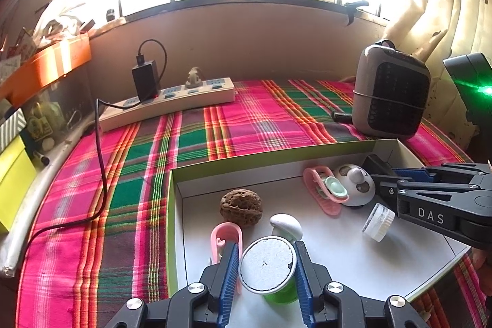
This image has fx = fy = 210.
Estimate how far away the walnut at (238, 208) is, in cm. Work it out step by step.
True size ≈ 3.0 cm
Edge pixels: (220, 208), (261, 208)
Apparent size = 261 − 220 = 41 px
Depth = focal length × true size / apparent size = 210 × 3.0 / 41 = 15.4 cm
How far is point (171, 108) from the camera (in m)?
0.30
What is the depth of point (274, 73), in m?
0.47
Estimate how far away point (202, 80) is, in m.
0.44
